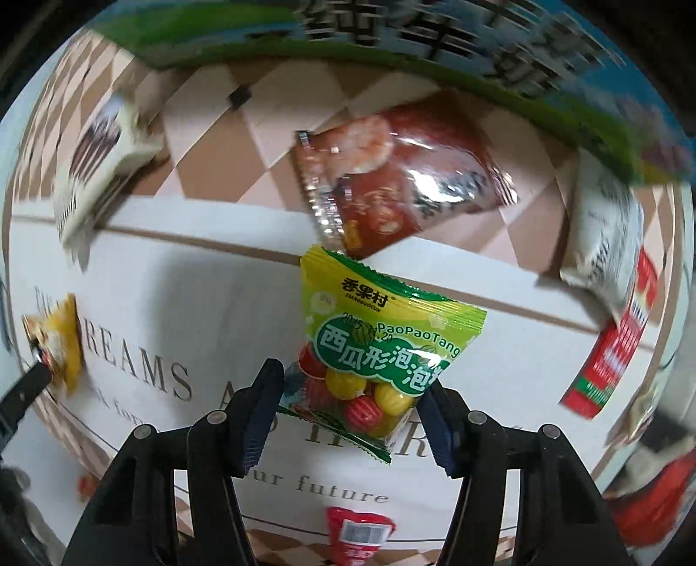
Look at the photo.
(1) Quick one: point 191,348 nearer the lens than point 299,385?
Solution: no
(2) How far back from the lens is point 413,245? [millimeters]
Solution: 114 millimetres from the camera.
(3) Let me know the depth of point 191,203. [millimeters]
Solution: Depth: 114 millimetres.
(4) Is point 504,367 nearer the camera than point 374,344 is?
Solution: no
(5) Not the pixel distance, the real one: how far is point 413,245 from point 504,367? [millimeters]
Solution: About 85 millimetres.
(6) Work out how far point 191,203 is from point 191,348. [millimeters]
Solution: Approximately 79 millimetres.
(7) Distance between point 374,344 and point 549,263 please
[millimeters]
Solution: I'd say 113 millimetres.
(8) From the camera, how far is point 549,263? [millimeters]
Solution: I'd estimate 116 millimetres.
